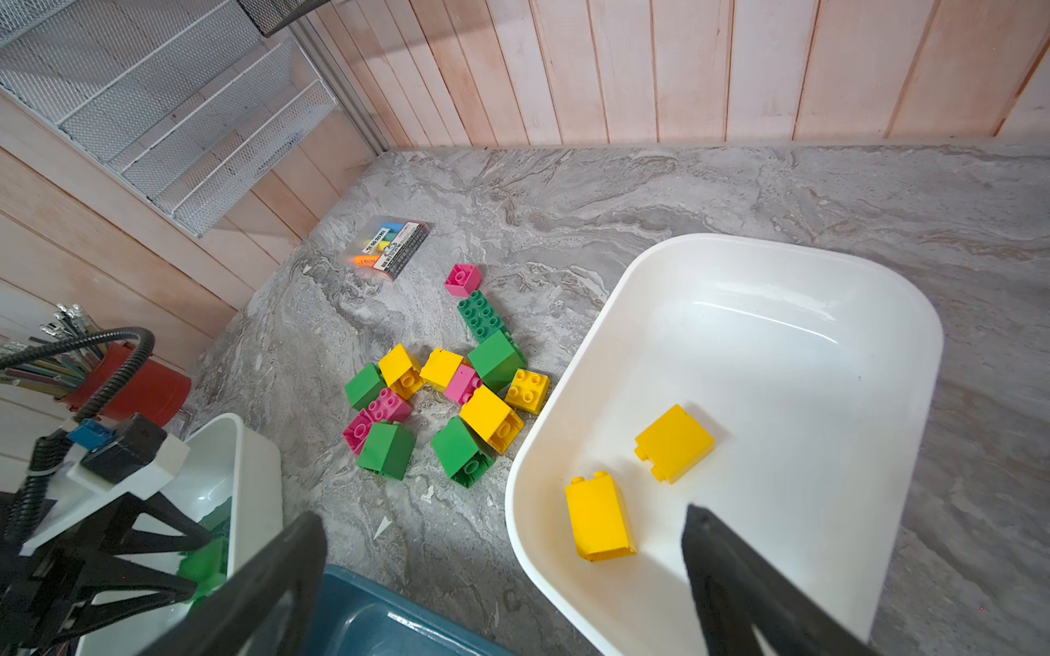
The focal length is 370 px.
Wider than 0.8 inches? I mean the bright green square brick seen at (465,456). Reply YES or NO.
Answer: YES
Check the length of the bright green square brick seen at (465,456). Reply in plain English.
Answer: It comes to about 2.0 inches.
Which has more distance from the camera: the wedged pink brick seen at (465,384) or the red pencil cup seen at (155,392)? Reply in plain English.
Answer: The red pencil cup is farther.
